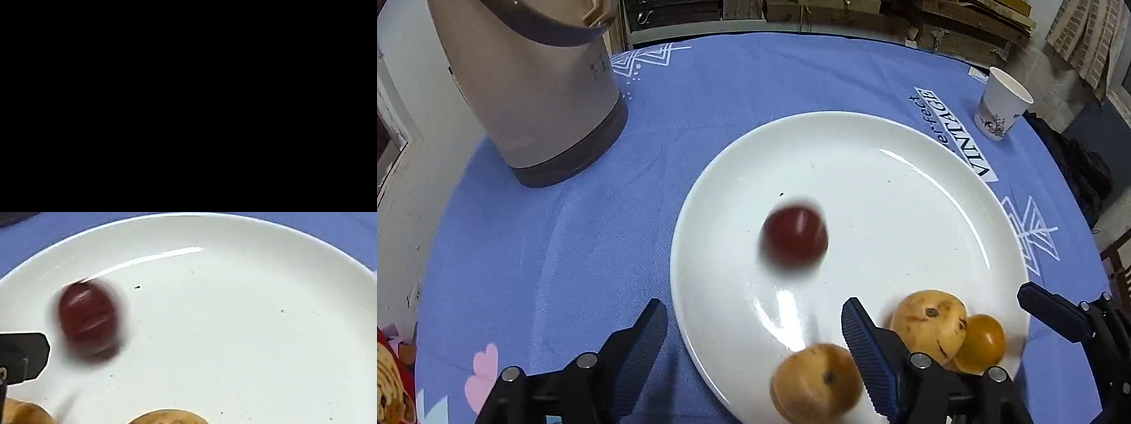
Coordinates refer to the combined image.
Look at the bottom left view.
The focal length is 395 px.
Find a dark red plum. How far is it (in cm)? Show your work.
Location: (93, 319)
Opposite edges: (58, 323), (121, 319)
Span in pixels = √((121 - 58)² + (323 - 319)²) = 63 px
Physical span ≈ 3.4 cm
Depth = focal length · physical span / span in pixels = 395 · 3.4 / 63 = 21.3 cm
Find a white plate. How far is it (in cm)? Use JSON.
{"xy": [299, 295], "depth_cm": 24.6}
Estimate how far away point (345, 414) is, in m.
0.192
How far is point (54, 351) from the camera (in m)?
0.222
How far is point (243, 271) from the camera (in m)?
0.262
